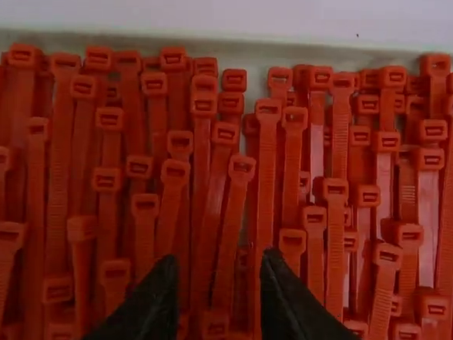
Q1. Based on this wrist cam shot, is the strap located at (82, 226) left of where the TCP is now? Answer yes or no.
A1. yes

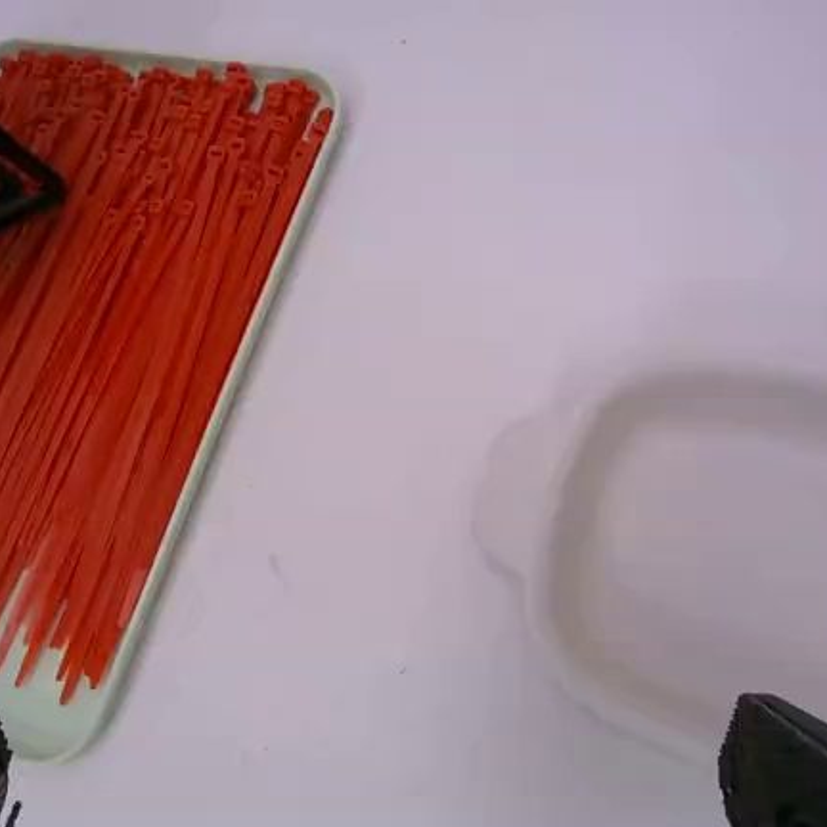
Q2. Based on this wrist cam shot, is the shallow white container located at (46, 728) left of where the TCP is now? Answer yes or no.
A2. yes

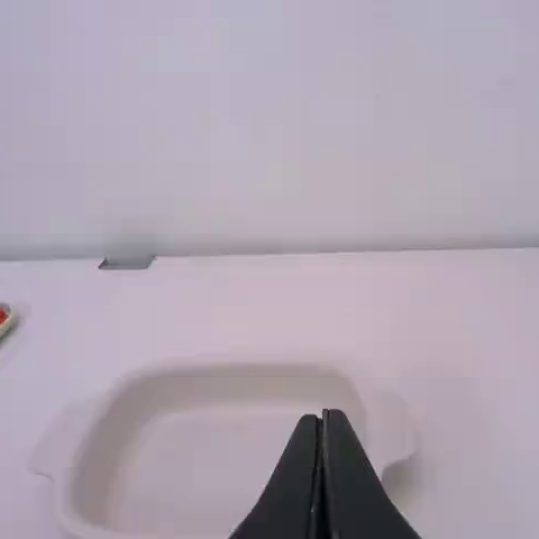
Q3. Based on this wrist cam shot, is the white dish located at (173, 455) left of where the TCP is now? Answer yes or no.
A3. yes

